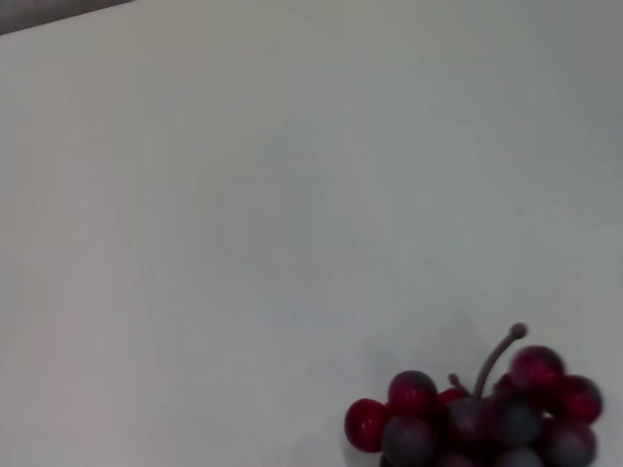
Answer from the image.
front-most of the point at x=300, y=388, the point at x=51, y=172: The point at x=300, y=388
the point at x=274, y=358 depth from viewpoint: 28.0 centimetres
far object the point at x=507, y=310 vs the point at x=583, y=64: The point at x=583, y=64
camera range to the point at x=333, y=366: 27.6 centimetres
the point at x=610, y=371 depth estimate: 26.6 centimetres
